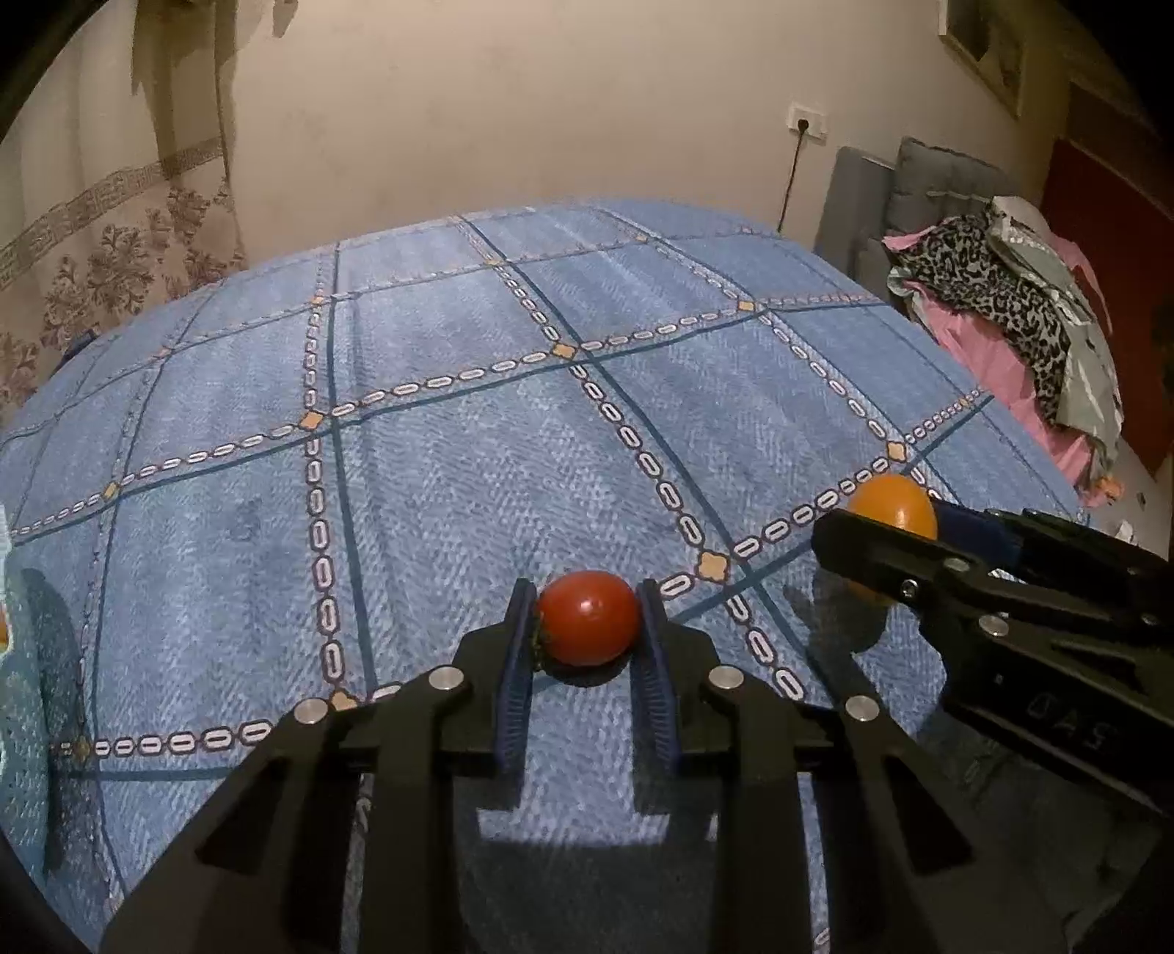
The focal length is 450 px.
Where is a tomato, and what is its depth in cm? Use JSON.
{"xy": [588, 610], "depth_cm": 10.7}
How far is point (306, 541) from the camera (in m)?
0.138
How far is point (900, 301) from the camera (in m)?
1.086
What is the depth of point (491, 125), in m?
0.743
